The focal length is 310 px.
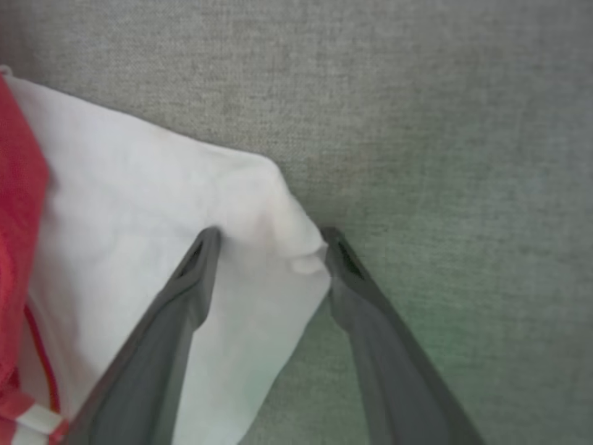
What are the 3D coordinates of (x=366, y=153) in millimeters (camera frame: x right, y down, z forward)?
(20, -21, 91)

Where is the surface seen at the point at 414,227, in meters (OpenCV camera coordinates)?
(0.035, 0.001, 0.094)

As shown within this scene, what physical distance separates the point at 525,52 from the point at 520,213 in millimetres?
44

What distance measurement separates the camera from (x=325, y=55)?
0.09 metres

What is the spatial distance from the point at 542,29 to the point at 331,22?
0.185ft

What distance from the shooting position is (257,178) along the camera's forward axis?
0.310 ft

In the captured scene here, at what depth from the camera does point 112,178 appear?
100 mm

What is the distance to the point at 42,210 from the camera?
105mm

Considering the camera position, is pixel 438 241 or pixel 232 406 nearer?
pixel 438 241

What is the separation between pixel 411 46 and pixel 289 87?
36 millimetres

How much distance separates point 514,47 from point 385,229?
6.0cm

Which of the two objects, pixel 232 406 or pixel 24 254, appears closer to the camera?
pixel 24 254

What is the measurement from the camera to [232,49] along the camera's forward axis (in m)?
0.09

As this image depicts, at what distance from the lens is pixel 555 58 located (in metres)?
0.08

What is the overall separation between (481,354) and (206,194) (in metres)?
0.10

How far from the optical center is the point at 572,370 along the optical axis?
0.316ft

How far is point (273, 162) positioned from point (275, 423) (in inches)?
3.80

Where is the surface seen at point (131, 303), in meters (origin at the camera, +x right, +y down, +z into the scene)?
(-0.063, 0.031, 0.110)

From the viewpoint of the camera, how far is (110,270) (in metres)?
0.11

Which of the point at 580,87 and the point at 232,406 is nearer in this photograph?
the point at 580,87

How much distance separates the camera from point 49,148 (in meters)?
0.10
